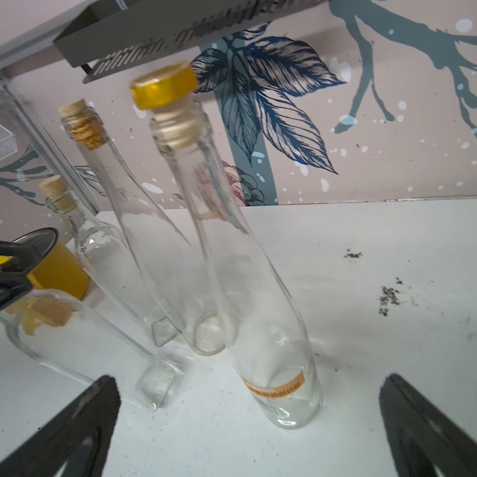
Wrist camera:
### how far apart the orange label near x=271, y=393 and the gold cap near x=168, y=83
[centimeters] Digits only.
23.2

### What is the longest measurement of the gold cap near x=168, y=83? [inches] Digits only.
1.1

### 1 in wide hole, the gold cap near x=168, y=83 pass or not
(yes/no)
Yes.

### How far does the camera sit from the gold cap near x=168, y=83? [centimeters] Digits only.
10.9

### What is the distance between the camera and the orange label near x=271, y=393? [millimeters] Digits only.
236

